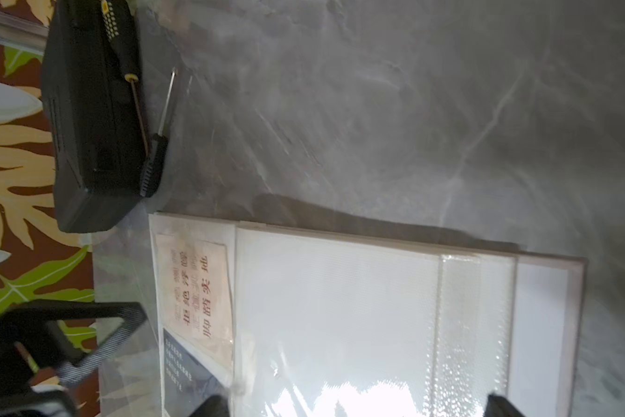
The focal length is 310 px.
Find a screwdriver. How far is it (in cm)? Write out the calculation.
Pixel: (152, 172)
Opposite edges: (146, 197), (174, 68)
Span in the image = sqrt((174 - 146)^2 + (197 - 68)^2) = 132 px
Physical span: about 13.6 cm
Distance from the camera = focal length * physical span / span in the image = 310 * 13.6 / 132 = 31.9 cm
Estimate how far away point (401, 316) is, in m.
0.153
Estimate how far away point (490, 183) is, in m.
0.135
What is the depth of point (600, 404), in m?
0.115
